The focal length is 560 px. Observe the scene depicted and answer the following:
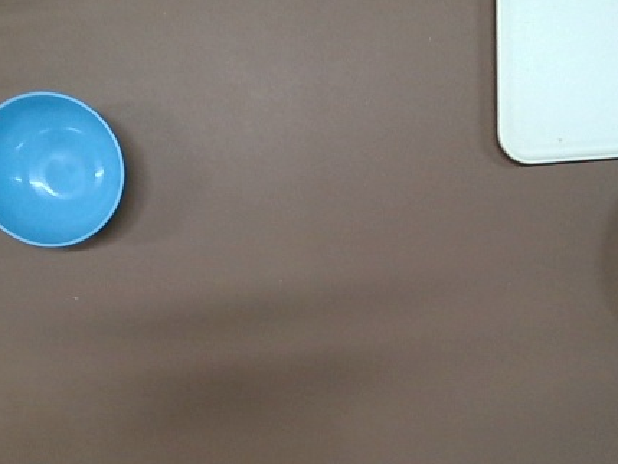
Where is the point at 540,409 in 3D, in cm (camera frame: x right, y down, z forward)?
(24.7, 19.0, 60.1)

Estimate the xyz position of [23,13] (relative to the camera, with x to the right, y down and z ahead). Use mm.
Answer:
(-266, -204, 513)

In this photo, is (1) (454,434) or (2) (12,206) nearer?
(2) (12,206)

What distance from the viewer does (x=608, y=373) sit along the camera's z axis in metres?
0.606

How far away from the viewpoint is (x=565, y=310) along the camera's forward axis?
0.594m

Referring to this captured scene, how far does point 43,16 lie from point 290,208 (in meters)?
0.292

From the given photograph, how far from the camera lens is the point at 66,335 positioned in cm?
54.0

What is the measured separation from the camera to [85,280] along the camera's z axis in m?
0.537

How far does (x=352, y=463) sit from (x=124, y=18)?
501mm

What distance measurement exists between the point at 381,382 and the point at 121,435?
27.6 cm

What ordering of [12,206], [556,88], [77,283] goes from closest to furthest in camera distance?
[12,206] < [77,283] < [556,88]

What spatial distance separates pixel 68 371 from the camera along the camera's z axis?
0.543 m

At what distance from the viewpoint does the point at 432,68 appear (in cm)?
55.9

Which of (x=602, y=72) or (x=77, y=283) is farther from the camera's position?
(x=602, y=72)

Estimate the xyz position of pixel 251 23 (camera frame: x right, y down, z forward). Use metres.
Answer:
(-0.055, -0.195, 0.537)

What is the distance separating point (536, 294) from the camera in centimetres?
59.0

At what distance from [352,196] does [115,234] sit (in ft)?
0.773

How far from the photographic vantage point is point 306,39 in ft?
1.783

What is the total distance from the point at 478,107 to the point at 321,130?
155 mm

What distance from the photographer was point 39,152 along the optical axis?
0.510 m

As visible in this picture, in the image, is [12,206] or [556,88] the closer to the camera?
[12,206]

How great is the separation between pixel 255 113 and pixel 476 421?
393 mm

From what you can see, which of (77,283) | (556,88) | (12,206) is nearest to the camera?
(12,206)
